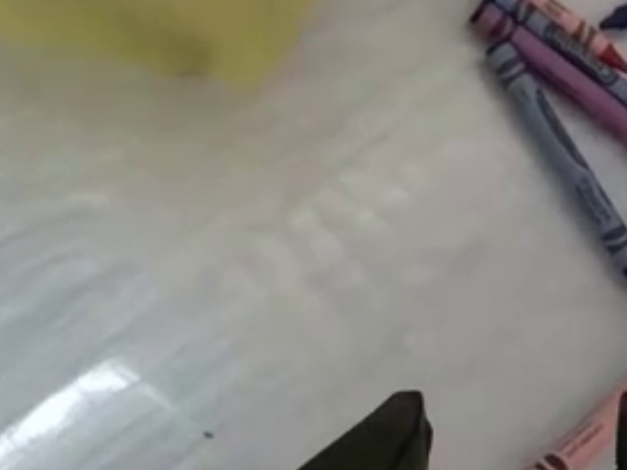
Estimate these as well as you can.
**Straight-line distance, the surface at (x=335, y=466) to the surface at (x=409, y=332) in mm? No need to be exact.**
about 118 mm

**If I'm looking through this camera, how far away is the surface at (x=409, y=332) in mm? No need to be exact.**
about 195 mm

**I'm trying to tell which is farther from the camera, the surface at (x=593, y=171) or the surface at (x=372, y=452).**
the surface at (x=593, y=171)

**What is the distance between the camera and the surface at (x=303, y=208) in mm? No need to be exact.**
about 202 mm

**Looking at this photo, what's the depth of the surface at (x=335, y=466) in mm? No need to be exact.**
about 80 mm

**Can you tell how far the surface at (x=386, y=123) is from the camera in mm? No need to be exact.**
about 219 mm

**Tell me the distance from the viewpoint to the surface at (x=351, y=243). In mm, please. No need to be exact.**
about 202 mm

